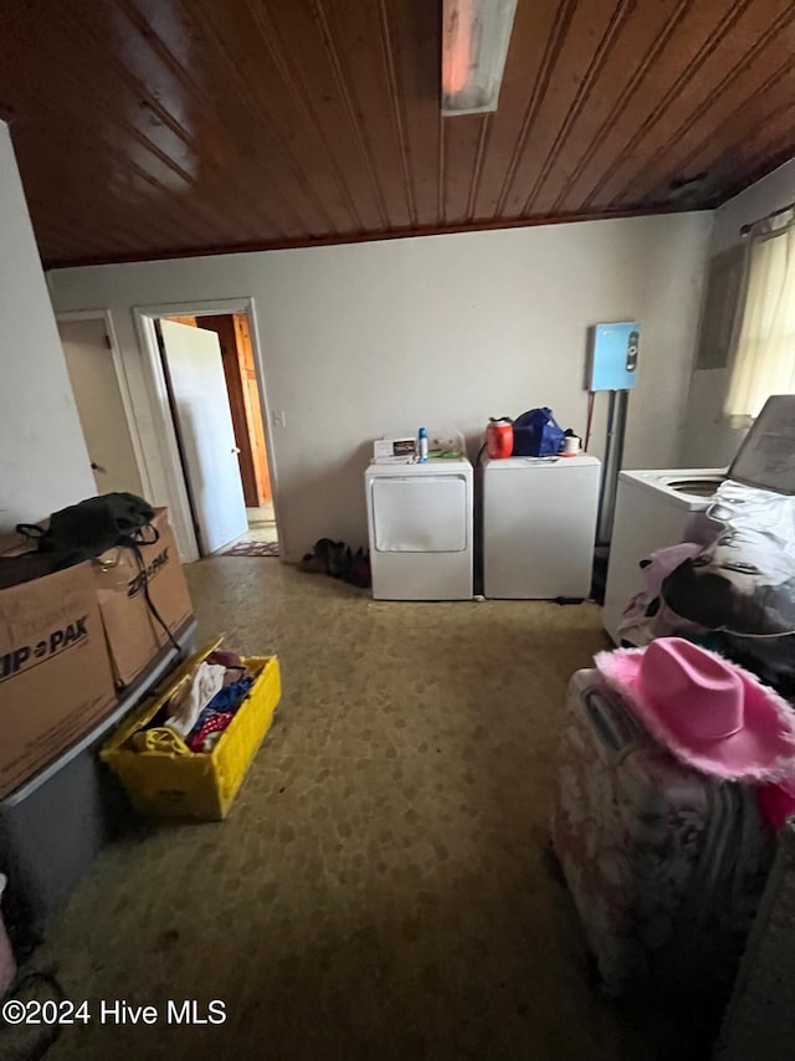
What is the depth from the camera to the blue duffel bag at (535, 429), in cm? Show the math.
Edges: (513, 432), (564, 432)
Real span across the line of sight: about 30.6 cm
Span in pixels = 564 - 513 = 51 px
Focal length: about 440 px
Depth = focal length * real span / span in pixels = 440 * 30.6 / 51 = 264.0 cm
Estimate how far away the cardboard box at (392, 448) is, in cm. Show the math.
Edges: (373, 450), (417, 449)
Real span across the line of sight: about 29.8 cm
Span in pixels = sqrt((417 - 373)^2 + (450 - 449)^2) = 44 px
Depth = focal length * real span / span in pixels = 440 * 29.8 / 44 = 298.0 cm
